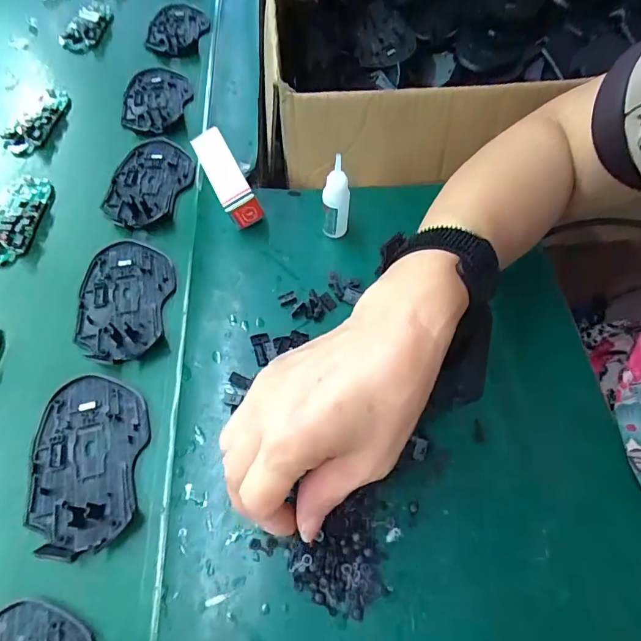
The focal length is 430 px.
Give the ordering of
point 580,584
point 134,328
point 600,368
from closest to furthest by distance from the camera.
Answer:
point 580,584 → point 134,328 → point 600,368

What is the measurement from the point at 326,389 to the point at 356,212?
0.236 m

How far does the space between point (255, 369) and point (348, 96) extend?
242mm

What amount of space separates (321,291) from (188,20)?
1.565ft

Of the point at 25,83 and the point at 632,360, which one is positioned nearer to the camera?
the point at 632,360

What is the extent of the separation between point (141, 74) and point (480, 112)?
1.251ft

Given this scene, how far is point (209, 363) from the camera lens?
0.312m

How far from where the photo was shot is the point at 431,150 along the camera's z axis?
417 millimetres

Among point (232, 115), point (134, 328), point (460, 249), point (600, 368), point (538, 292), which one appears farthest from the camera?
point (232, 115)

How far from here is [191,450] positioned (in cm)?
28.0

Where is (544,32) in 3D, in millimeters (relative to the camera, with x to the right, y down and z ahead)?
(262, -336, 502)

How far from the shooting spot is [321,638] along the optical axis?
0.765 ft

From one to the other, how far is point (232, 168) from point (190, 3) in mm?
402

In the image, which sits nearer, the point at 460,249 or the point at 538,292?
the point at 460,249

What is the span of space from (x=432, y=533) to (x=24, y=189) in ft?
1.488

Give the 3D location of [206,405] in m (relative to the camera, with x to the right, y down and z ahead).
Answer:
(-0.078, 0.059, 0.295)

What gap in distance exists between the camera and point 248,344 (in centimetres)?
31.9

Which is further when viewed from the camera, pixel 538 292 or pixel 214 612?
pixel 538 292

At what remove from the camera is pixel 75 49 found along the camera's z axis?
0.543 meters

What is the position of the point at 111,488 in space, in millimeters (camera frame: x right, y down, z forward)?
(-133, 106, 272)

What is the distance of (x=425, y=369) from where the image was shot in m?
0.198

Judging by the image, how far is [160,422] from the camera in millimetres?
302

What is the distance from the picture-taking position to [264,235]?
37.6 centimetres
